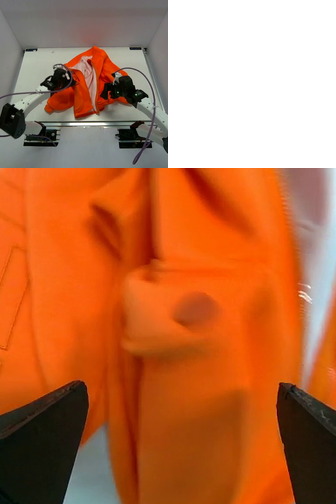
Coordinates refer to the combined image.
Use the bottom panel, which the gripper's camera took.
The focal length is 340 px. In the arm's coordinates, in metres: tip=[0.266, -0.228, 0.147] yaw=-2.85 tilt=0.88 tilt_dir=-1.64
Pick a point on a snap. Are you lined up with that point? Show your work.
Snap: pixel (195, 309)
Spot straight below the gripper: (130, 365)
Offset right in the picture ≈ 0.033 m
Offset up in the picture ≈ 0.038 m
Picture right, in the arm's axes = (cos(yaw), sin(yaw)) = (cos(-2.85), sin(-2.85)) = (-0.958, -0.287)
Picture up, in the arm's axes = (-sin(yaw), cos(yaw)) = (0.287, -0.958)
Move = offset right × picture right + offset up × picture up = 0.033 × (-0.958, -0.287) + 0.038 × (0.287, -0.958) = (-0.021, -0.046) m
New position = tip + move = (0.266, -0.228) + (-0.021, -0.046) = (0.245, -0.274) m
Length of the move = √((-0.021)² + (-0.046)²) = 0.051 m
Lined up (within 0.02 m)? 0.051 ≥ 0.02, so no
